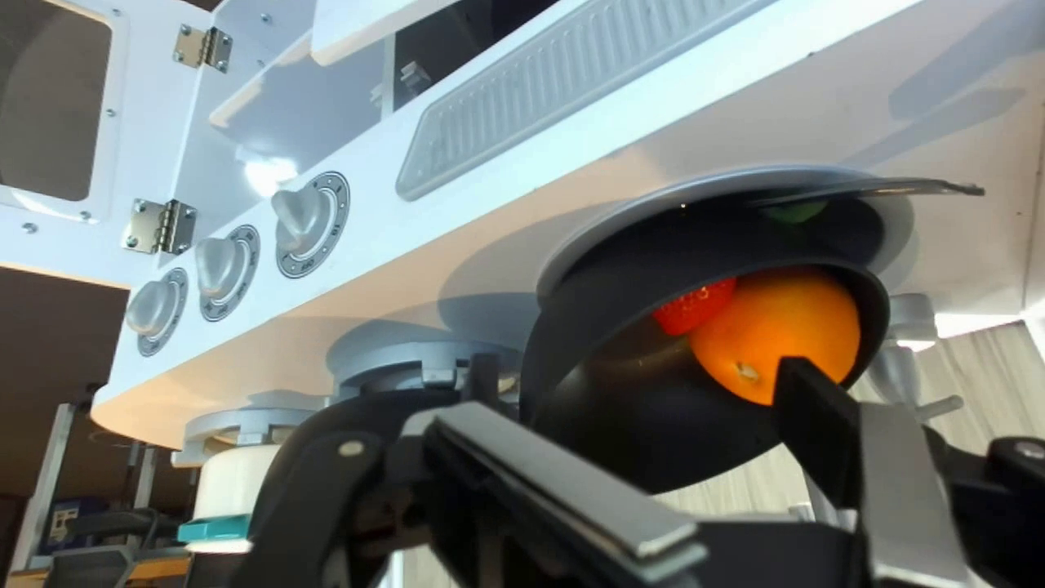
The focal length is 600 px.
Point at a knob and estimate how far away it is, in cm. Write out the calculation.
Pixel: (150, 309)
Edge pixels: (138, 333), (165, 281)
Size in the image = sqrt((165 - 138)^2 + (333 - 281)^2) = 59 px
True size ≈ 3.6 cm
Distance = focal length * true size / size in the image = 600 * 3.6 / 59 = 36.6 cm
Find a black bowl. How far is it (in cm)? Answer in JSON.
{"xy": [597, 337], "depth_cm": 21.6}
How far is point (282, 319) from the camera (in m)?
0.298
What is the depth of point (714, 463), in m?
0.325
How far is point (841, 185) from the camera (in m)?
0.218
